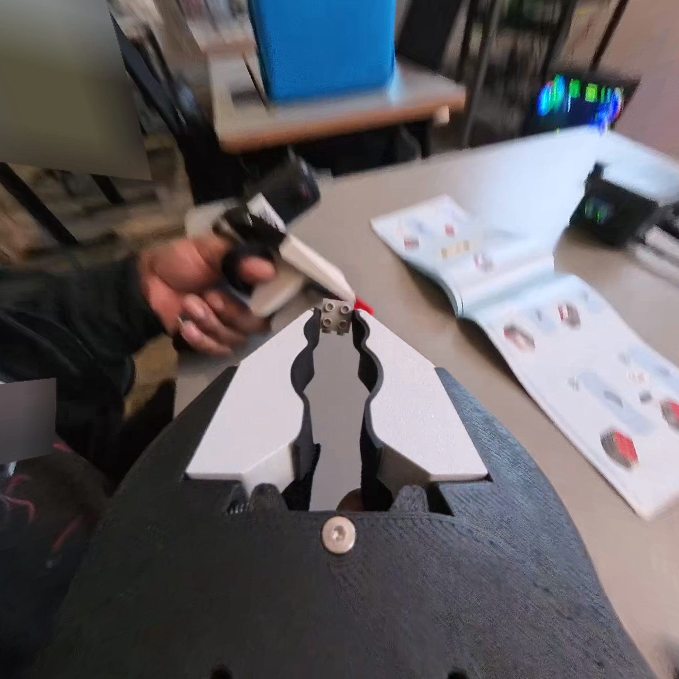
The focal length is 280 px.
Input: How far does the camera sit from pixel [446, 206]? No need to be exact.
Output: 41 cm
Input: Can you tell me which is farther away, pixel [161, 393] or pixel [644, 396]?
Output: pixel [161, 393]
Input: how much further is pixel [453, 122] than pixel [650, 79] from the cam
No need to be exact.
Output: 70 cm
Input: From where this photo was taken, how far away is pixel [297, 282]? No need to be exact.
Output: 20 cm
Input: Compute the depth of pixel [670, 195] in camera coordinates. No need to be exact.
Output: 30 cm
Input: Using depth, how far is pixel [453, 122] from pixel [297, 282]? No need to be exact.
Output: 330 cm
